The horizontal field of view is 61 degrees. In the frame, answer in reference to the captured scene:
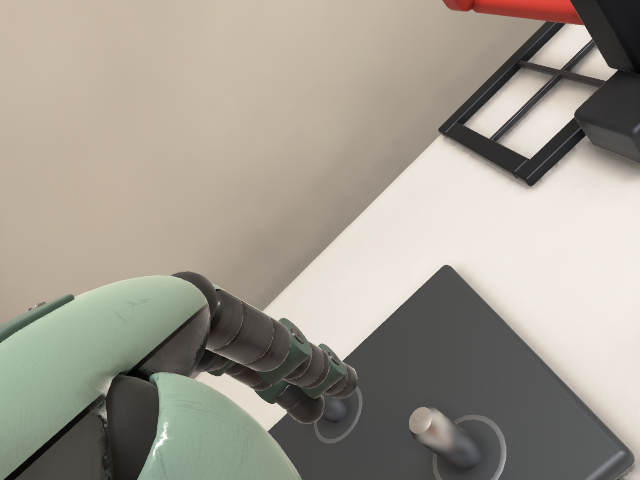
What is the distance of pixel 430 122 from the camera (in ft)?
1.892

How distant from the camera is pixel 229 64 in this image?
50.3 cm

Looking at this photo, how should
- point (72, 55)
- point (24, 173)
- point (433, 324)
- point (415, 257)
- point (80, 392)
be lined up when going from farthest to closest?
point (24, 173)
point (72, 55)
point (415, 257)
point (433, 324)
point (80, 392)

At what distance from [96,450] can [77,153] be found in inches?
19.35

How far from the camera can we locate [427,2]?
0.523m

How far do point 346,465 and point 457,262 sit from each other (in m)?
0.142

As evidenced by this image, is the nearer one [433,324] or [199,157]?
[433,324]

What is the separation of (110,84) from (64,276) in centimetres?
20.0

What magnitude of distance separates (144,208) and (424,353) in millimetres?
341

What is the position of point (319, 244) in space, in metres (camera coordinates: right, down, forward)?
(-0.001, 0.005, 0.607)

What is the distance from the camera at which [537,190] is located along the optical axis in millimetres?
341

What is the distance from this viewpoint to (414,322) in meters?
0.332

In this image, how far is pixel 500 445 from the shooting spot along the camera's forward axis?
9.65 inches

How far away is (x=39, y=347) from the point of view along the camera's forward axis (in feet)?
0.233

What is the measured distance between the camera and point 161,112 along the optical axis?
0.506 meters

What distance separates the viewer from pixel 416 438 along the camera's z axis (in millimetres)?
235

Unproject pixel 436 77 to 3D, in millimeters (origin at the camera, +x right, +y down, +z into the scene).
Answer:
(119, -166, 557)

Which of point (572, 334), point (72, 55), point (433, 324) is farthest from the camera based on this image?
point (72, 55)

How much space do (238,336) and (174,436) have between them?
0.058 meters

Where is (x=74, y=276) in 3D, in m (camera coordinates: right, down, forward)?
(-0.249, 0.037, 0.553)

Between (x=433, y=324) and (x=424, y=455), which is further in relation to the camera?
(x=433, y=324)

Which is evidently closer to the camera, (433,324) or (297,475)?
(297,475)

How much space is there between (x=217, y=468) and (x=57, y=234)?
1.701ft
